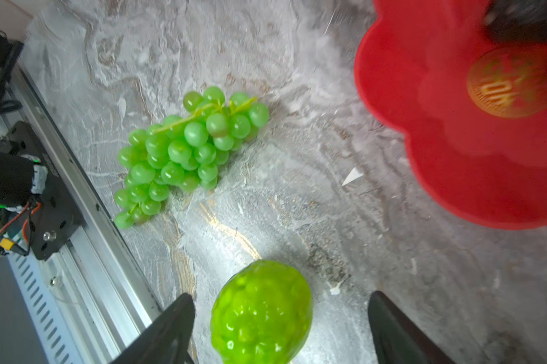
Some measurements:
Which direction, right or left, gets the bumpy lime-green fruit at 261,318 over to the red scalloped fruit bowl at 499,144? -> right
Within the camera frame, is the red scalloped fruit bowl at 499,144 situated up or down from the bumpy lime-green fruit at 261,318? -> up
